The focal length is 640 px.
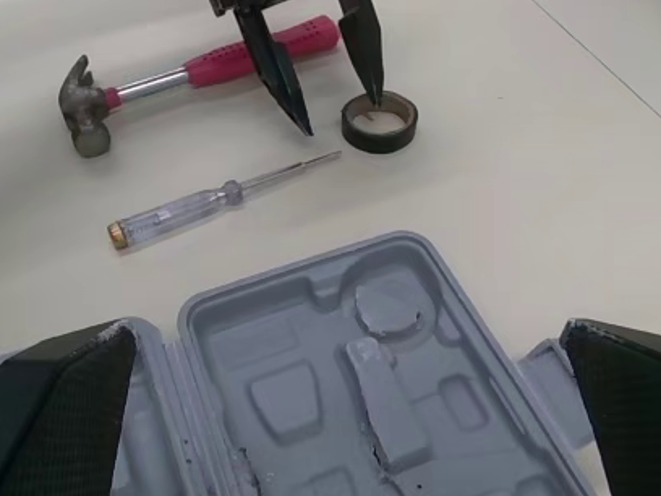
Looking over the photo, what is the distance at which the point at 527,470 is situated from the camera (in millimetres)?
237

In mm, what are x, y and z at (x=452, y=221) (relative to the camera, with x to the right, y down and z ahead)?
(63, -13, 330)

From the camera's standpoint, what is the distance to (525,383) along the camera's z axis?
246 mm

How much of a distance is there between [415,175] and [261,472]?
0.601 feet

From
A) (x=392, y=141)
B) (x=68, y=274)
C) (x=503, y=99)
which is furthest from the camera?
(x=503, y=99)

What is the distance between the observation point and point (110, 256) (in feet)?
1.032

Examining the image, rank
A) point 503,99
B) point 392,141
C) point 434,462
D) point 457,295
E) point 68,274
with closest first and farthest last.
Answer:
1. point 434,462
2. point 457,295
3. point 68,274
4. point 392,141
5. point 503,99

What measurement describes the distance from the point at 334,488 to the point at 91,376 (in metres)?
0.176

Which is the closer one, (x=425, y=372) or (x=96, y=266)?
(x=425, y=372)

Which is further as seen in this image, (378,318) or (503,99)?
(503,99)

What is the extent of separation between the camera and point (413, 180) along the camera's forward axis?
349mm

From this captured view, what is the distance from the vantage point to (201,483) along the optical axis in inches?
8.65

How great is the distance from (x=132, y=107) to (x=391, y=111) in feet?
0.515

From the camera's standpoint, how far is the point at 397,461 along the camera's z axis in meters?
0.233

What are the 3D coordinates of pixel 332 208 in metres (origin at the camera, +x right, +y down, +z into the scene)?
(0.001, -0.020, 0.336)

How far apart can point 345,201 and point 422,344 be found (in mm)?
99

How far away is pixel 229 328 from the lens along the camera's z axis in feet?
0.919

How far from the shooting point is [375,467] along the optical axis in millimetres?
241

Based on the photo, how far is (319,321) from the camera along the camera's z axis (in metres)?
0.282

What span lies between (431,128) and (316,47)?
9.6 centimetres

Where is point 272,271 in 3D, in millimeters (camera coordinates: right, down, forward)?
(-25, 11, 279)

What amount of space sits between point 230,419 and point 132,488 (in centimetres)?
4.6

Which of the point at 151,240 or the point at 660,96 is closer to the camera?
the point at 151,240
